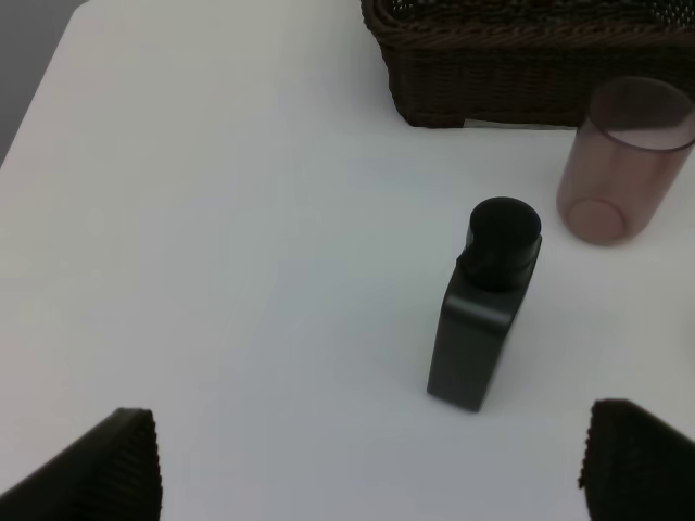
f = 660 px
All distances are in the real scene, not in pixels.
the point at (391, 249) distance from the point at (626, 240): 15.6 centimetres
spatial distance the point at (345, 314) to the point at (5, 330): 20.9 centimetres
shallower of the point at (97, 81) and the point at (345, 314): The point at (345, 314)
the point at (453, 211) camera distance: 46.6 centimetres
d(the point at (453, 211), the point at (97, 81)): 30.8 centimetres
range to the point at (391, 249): 44.7 centimetres
